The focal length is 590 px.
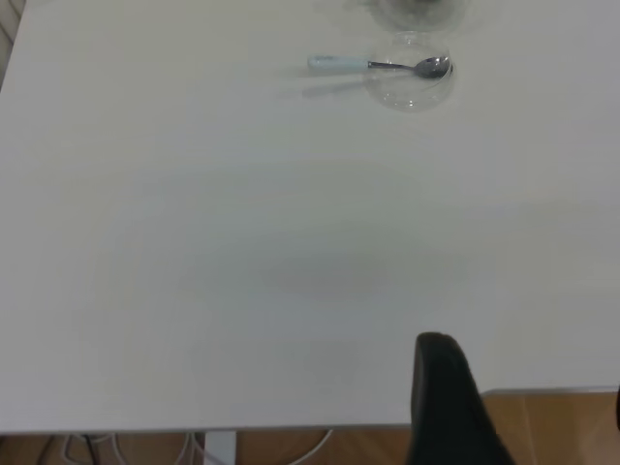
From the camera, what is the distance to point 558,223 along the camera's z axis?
51.0 cm

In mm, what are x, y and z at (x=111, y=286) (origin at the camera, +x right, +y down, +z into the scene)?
(-168, 39, 491)

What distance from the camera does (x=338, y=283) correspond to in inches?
19.25

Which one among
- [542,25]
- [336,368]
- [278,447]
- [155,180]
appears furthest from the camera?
[278,447]

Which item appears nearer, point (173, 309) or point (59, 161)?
point (173, 309)

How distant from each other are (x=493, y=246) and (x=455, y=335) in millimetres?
87

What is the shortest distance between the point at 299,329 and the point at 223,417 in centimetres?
8.7

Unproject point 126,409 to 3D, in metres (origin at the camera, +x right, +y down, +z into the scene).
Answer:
(-0.141, 0.127, 0.445)

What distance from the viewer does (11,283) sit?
493 millimetres

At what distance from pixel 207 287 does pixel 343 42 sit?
0.290 metres

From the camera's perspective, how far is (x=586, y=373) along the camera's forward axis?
0.454 meters

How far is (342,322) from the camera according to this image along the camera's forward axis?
1.555ft

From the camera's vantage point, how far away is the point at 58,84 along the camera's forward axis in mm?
585

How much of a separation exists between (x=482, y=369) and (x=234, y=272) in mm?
211

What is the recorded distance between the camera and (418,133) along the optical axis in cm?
55.3

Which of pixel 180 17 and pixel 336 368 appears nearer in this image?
pixel 336 368

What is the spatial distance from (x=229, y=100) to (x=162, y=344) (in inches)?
9.63

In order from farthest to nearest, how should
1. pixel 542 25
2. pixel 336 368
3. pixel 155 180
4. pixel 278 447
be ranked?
pixel 278 447, pixel 542 25, pixel 155 180, pixel 336 368

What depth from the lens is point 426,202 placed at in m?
0.521

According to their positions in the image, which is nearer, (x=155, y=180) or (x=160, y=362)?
(x=160, y=362)

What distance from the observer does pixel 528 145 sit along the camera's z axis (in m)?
0.545

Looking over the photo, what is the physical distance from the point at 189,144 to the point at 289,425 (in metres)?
0.271

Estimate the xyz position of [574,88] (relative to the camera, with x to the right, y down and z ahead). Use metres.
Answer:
(0.246, -0.144, 0.572)
